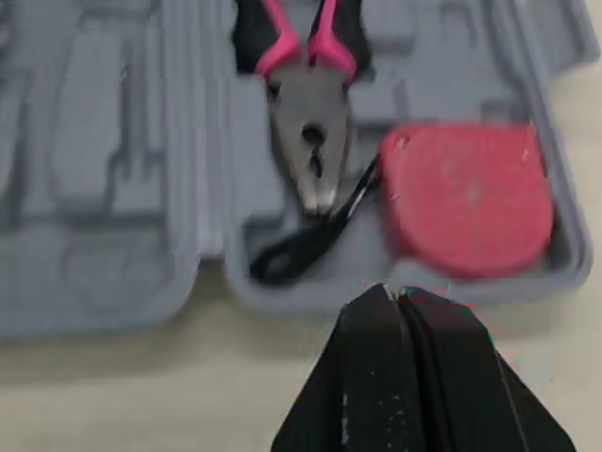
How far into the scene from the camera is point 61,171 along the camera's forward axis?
0.608 feet

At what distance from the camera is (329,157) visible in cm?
20.5

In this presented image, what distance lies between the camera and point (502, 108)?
0.229 m

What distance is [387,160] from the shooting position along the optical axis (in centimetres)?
20.1

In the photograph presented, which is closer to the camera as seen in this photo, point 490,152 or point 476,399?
point 476,399

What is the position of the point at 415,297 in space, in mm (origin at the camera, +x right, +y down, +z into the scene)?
(16, 10, 85)

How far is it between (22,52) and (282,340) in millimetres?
131

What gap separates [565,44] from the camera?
0.716 ft

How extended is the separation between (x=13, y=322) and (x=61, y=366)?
2.5cm

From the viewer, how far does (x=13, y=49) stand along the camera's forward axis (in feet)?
0.710

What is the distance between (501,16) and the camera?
236 millimetres

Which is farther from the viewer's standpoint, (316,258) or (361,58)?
(361,58)

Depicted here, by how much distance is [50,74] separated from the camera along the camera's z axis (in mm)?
215

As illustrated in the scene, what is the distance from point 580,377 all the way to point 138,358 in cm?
14.4

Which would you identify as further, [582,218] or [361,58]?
[361,58]

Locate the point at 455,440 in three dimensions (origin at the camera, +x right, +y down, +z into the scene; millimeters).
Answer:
(15, 21, 58)

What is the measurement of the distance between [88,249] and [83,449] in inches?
2.29

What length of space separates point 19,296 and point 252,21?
0.117 m

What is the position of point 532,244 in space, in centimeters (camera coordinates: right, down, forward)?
(7.4, 0.6, 19.1)

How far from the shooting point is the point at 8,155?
186mm

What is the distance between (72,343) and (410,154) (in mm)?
120

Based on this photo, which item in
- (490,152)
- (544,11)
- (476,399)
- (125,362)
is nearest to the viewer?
(476,399)

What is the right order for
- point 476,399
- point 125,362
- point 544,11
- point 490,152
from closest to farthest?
point 476,399 → point 125,362 → point 490,152 → point 544,11
